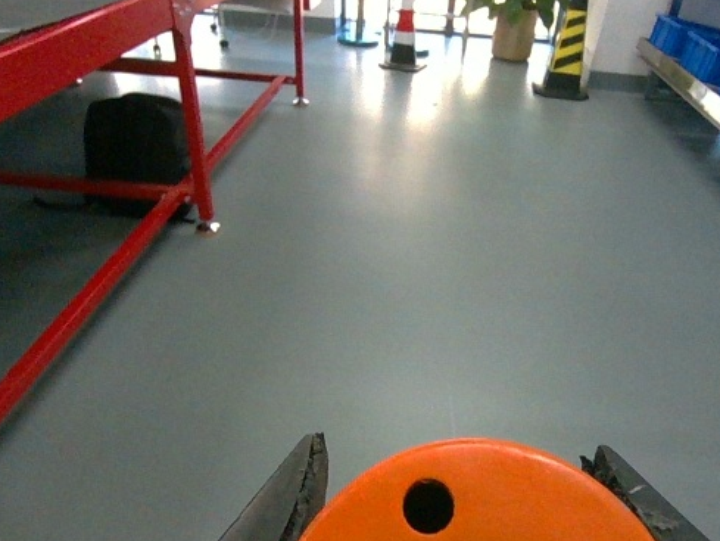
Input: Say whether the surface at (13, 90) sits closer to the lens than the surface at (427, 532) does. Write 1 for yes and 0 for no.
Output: 0
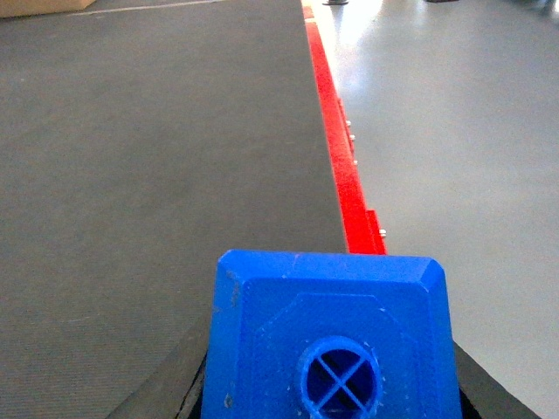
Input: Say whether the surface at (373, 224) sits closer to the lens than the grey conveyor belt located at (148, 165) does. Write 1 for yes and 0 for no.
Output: 1
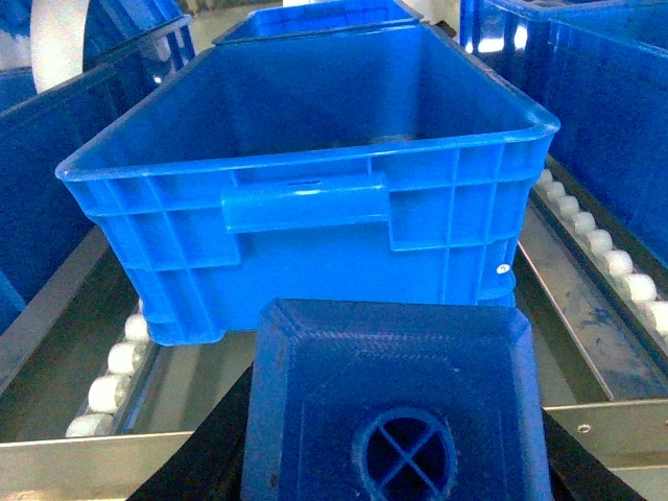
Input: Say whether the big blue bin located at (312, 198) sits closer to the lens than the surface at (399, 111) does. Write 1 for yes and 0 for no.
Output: 1
